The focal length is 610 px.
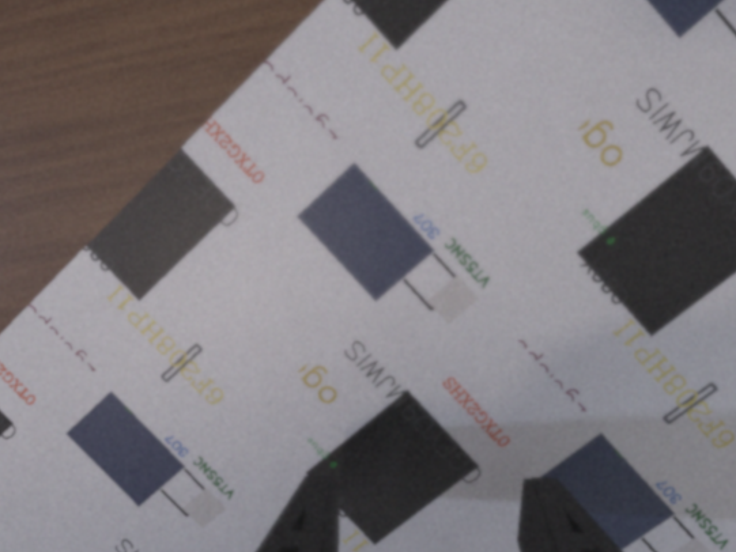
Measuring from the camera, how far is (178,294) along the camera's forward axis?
12.2cm

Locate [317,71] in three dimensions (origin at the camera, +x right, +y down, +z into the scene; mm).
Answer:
(-9, -37, 108)

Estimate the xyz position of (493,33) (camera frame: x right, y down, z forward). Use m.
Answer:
(0.022, -0.042, 0.104)

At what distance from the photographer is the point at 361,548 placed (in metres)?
0.13

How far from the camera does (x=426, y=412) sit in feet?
0.40

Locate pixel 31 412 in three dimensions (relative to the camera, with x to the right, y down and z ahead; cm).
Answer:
(-7.2, 2.9, 13.2)

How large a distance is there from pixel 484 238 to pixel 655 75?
0.04m

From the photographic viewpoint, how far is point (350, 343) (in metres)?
0.12

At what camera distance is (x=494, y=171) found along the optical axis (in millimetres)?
109

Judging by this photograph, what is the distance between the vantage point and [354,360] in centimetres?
12.1

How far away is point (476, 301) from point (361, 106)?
4.2 cm

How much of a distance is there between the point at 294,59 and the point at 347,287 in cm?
4.4

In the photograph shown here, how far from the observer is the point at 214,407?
127 millimetres

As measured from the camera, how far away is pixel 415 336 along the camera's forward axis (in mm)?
118

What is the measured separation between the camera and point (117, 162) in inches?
4.61
